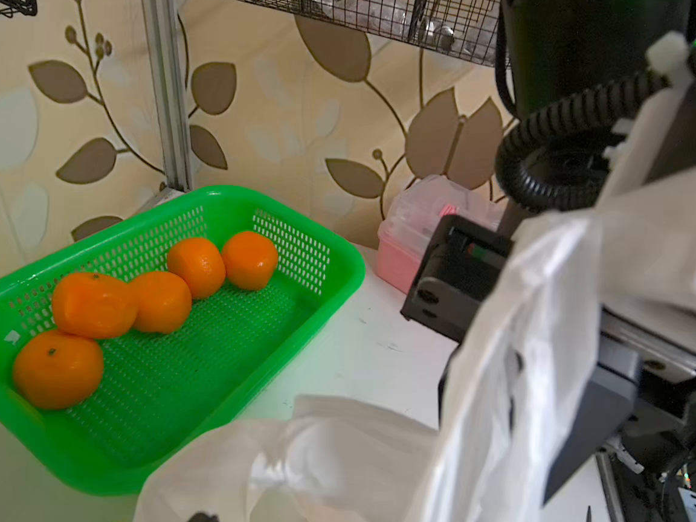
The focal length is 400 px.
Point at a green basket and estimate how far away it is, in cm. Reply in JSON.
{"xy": [179, 383], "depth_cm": 45.3}
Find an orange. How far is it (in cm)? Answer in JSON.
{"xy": [58, 368], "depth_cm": 38.4}
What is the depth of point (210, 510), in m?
0.23
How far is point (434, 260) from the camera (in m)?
0.14
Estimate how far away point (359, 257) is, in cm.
51.3
